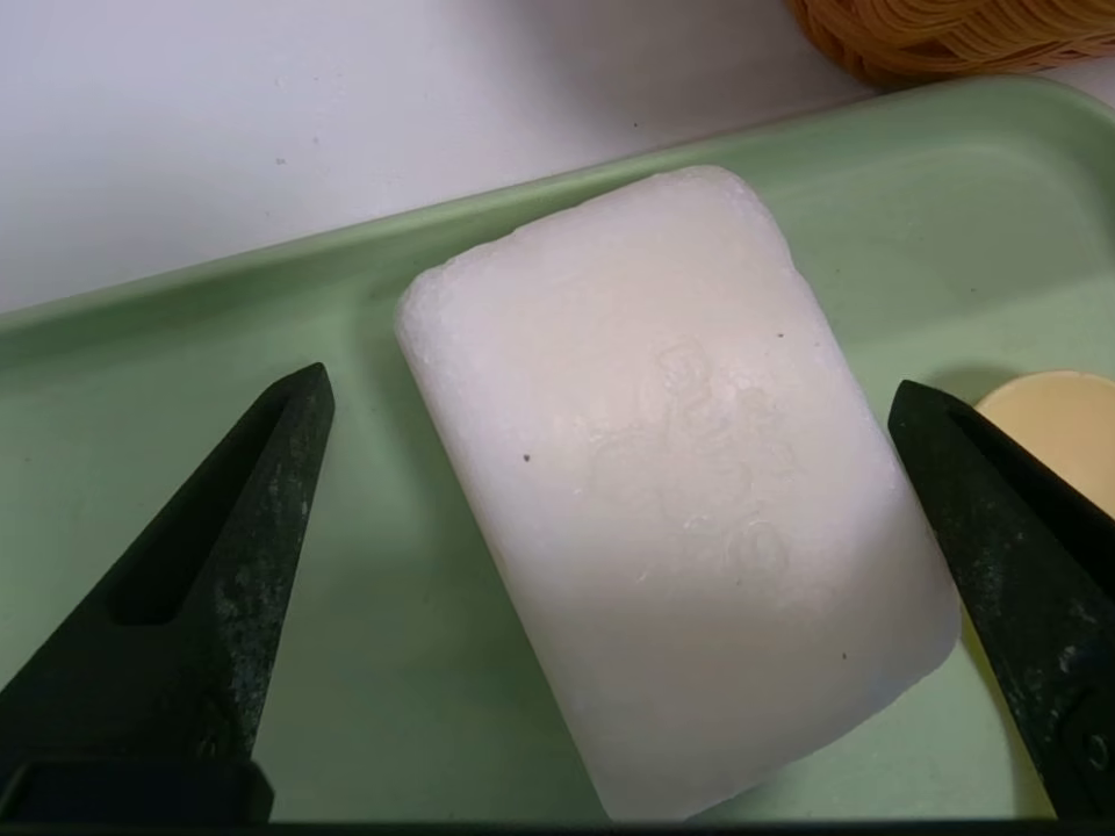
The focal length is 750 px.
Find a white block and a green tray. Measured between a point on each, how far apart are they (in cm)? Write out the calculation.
White block: pixel (675, 487), depth: about 10.1 cm
Green tray: pixel (18, 465), depth: about 12.2 cm
Gap across the image: about 10.4 cm
Depth gap = 12.2 - 10.1 = 2.1 cm
Straight-line distance = sqrt(gap across the image^2 + depth gap^2) = sqrt(10.4^2 + 2.1^2) = 10.6 cm
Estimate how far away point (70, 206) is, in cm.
13.2
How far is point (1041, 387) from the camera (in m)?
0.13
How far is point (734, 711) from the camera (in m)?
0.10
